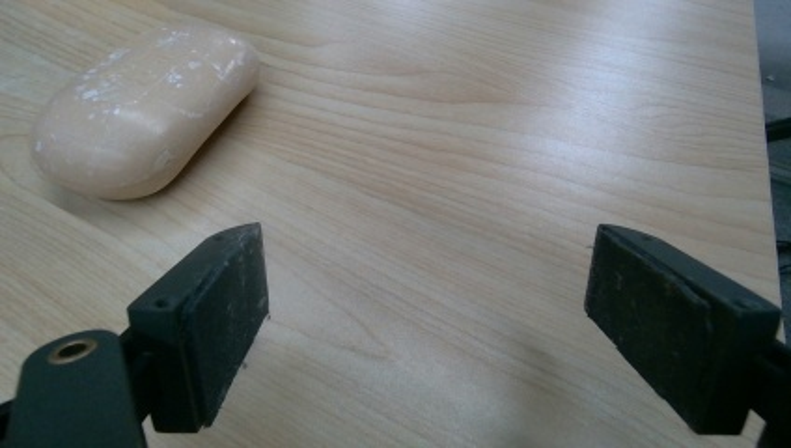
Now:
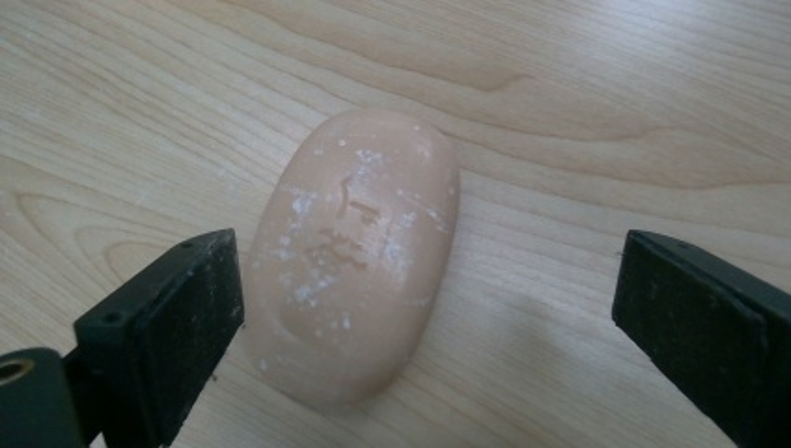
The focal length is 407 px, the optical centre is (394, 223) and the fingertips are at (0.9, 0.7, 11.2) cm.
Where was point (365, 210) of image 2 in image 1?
[162, 57]
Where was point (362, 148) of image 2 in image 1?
[177, 30]
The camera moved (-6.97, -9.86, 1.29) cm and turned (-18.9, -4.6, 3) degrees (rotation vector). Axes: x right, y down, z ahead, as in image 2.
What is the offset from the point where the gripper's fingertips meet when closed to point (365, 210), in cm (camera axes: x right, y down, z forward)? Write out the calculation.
Match in image 1: (162, 57)
Lens distortion: small
Corrected for the turn = (162, 57) rotated by (18.9, 4.6, -3) degrees = (147, -102)
Shift in y = -102 - 210 = -312 px
Pixels from centre = -102 - 223 = -325 px
Depth = (focal length * move down - pixels from centre * move ahead) / shift = (407 * (-9.86) - (-325) * 1.29) / (-312) = (-4013.02 - (-419.25)) / (-312) = -3593.77 / (-312) = 11.5 cm
Right of the camera = (x - centre x) * depth / focal length = (365 - 394) * 11.5 / 407 = -0.8 cm
Down from the camera = (y - centre y) * depth / focal length = (210 - 223) * 11.5 / 407 = -0.4 cm
Offset = (right, down, depth) - fingertips = (-0.8, -0.4, 11.5) - (0.9, 0.7, 11.2) = (-1.7, -1.1, 0.3) cm
Between the fingers? maybe
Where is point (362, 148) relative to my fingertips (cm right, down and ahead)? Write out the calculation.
Match in image 1: (177, 30)
Lens distortion: small
Corrected for the turn = (177, 30) rotated by (18.9, 4.6, -3) degrees = (155, -143)
Shift in y = -143 - 148 = -291 px
Pixels from centre = -143 - 223 = -366 px
Depth = (focal length * move down - pixels from centre * move ahead) / shift = (407 * (-9.86) - (-366) * 1.29) / (-291) = (-4013.02 - (-472.14)) / (-291) = -3540.88 / (-291) = 12.2 cm
Right of the camera = (x - centre x) * depth / focal length = (362 - 394) * 12.2 / 407 = -1.0 cm
Down from the camera = (y - centre y) * depth / focal length = (148 - 223) * 12.2 / 407 = -2.2 cm
Offset = (right, down, depth) - fingertips = (-1.0, -2.2, 12.2) - (0.9, 0.7, 11.2) = (-1.9, -2.9, 1.0) cm
Between the fingers? no
